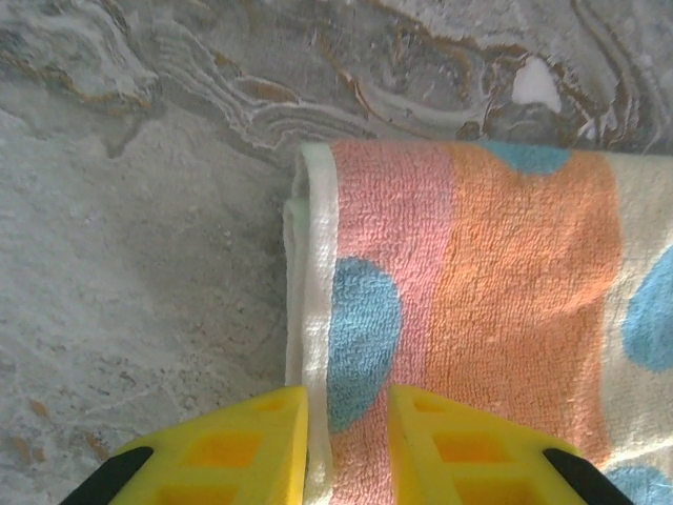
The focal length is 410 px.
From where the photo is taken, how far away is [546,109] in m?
0.14

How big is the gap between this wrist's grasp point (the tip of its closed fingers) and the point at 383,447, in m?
0.02

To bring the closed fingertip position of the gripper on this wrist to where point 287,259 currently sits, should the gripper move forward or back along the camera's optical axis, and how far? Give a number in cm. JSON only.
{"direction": "forward", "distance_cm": 1.7}

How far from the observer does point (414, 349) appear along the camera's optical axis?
107 mm

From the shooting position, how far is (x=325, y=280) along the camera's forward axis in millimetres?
95

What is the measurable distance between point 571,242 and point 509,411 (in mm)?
52

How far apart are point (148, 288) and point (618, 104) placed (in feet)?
0.57

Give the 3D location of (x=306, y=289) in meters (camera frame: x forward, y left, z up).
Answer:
(0.095, 0.008, -0.008)

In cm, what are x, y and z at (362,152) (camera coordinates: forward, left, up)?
(10.2, -0.5, 2.5)

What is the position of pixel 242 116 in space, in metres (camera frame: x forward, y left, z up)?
(0.110, 0.026, 0.037)

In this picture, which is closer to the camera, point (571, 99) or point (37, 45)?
point (37, 45)

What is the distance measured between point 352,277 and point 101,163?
0.219ft

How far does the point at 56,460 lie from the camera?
0.10 m

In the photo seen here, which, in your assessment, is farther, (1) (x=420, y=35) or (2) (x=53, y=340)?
(1) (x=420, y=35)

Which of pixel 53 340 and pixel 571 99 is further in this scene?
pixel 571 99

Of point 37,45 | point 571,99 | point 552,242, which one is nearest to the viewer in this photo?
point 37,45

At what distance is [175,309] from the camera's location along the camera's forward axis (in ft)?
0.34

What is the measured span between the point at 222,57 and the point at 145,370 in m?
0.08

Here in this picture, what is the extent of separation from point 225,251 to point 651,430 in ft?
0.48

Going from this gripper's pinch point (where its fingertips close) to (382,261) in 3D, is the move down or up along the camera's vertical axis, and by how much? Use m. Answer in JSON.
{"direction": "up", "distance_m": 0.033}

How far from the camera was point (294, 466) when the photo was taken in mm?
70

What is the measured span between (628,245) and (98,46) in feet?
0.52

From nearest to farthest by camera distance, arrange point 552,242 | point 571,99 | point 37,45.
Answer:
point 37,45, point 552,242, point 571,99

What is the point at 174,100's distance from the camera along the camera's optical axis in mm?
104

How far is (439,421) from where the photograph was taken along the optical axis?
0.238ft

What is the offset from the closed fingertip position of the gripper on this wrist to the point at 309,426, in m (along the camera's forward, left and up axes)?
(-0.001, 0.008, -0.004)

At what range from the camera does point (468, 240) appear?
108mm
